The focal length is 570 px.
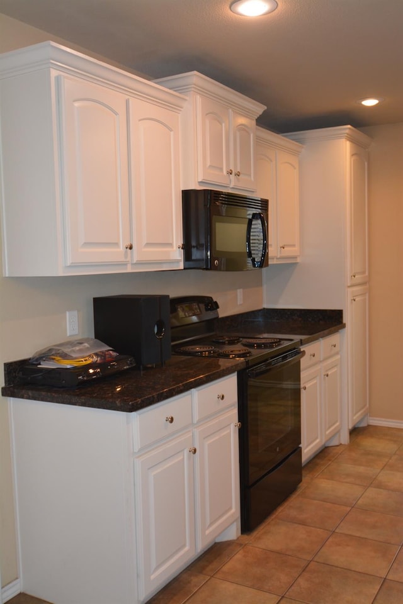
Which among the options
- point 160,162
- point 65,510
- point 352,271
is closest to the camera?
point 65,510

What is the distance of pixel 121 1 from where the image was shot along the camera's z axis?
90.0 inches

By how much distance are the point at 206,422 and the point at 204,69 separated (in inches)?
74.3

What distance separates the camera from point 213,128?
9.89 ft

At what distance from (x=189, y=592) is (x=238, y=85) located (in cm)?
273

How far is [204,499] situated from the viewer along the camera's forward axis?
2.54 meters

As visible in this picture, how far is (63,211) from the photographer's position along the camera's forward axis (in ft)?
7.20

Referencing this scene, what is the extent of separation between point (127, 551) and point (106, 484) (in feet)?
0.83

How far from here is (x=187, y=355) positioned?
3021 mm

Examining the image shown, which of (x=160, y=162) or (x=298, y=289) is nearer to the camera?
(x=160, y=162)

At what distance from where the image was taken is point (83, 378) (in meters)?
2.27

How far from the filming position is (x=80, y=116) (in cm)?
225

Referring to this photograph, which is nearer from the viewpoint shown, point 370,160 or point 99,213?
point 99,213

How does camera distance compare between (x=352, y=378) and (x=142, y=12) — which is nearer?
(x=142, y=12)

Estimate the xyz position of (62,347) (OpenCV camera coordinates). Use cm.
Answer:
(-59, 19, 245)

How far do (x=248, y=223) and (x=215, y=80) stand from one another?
0.85m

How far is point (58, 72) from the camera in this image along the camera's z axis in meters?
2.16

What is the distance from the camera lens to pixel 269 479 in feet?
9.98

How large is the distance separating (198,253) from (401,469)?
6.74 ft

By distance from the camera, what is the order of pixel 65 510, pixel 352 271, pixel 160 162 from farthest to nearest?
1. pixel 352 271
2. pixel 160 162
3. pixel 65 510

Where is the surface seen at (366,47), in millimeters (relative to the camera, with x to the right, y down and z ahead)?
(823, -1272, 2867)

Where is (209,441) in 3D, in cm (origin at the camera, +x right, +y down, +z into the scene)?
(4, 63, 256)

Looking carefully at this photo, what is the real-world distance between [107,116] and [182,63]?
869mm
